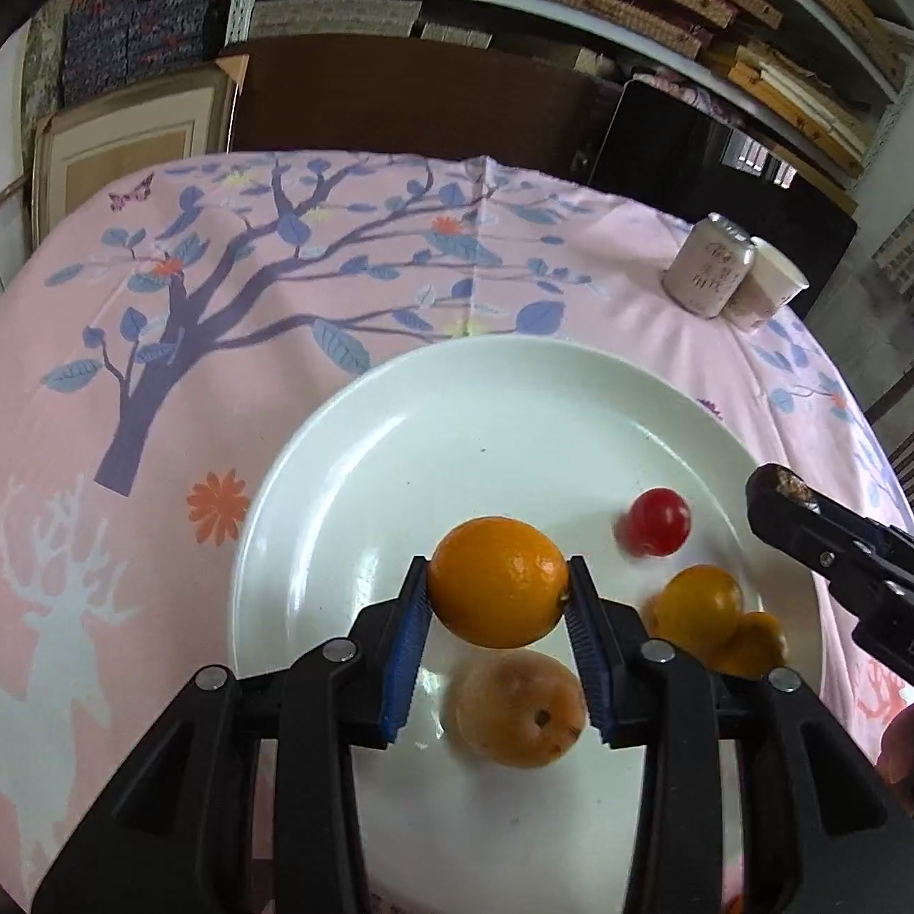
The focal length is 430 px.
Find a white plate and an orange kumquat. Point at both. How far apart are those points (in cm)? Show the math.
White plate: at (475, 394), depth ≈ 19.6 cm
Orange kumquat: at (500, 581), depth ≈ 10.0 cm
Difference across the image ≈ 6.0 cm
Depth difference = 19.6 - 10.0 = 9.6 cm
Distance = √(difference across the image² + depth difference²) = √(6.0² + 9.6²) = 11.3 cm
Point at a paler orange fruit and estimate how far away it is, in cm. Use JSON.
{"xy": [517, 707], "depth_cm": 11.1}
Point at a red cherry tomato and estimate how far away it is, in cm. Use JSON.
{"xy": [658, 522], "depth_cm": 17.5}
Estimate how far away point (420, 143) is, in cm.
79.2
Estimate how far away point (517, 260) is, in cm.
31.7
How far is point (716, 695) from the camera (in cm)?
6.7
